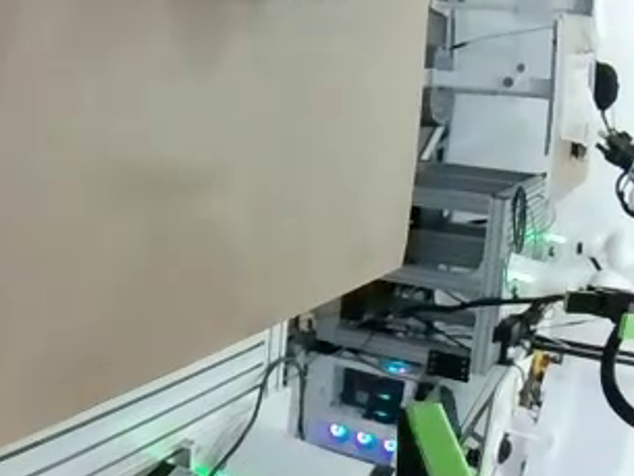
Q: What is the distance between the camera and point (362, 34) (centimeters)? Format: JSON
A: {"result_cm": 77.9}
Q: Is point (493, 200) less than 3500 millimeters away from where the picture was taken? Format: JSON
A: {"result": true}
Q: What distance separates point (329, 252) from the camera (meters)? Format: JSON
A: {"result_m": 0.789}
